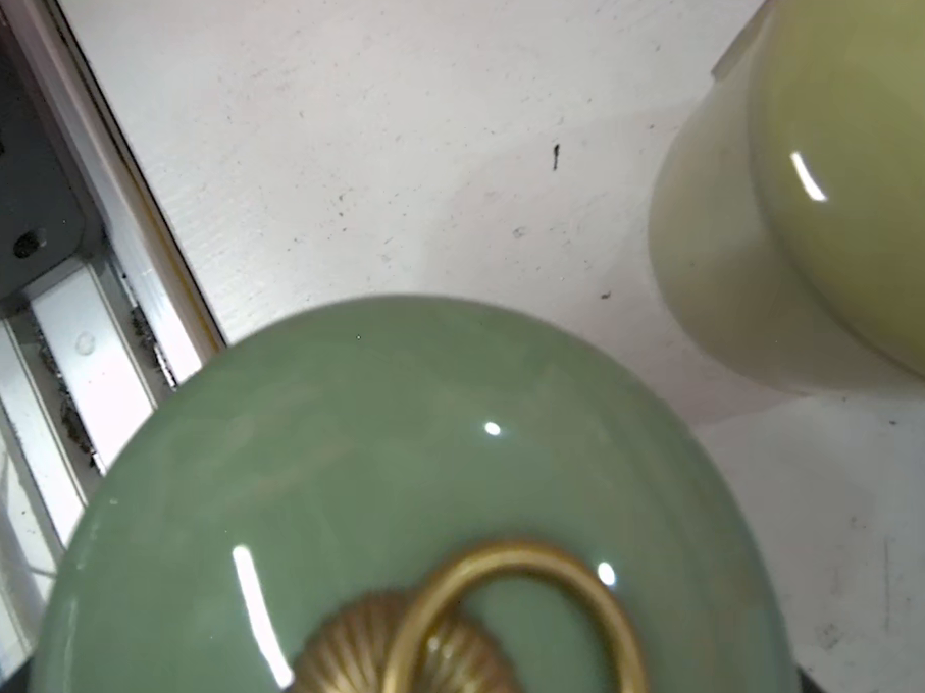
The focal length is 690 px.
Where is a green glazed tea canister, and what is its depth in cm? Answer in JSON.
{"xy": [416, 639], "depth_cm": 5.7}
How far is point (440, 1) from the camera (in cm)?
20.5
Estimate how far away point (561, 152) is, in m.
0.20
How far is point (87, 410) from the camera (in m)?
0.20
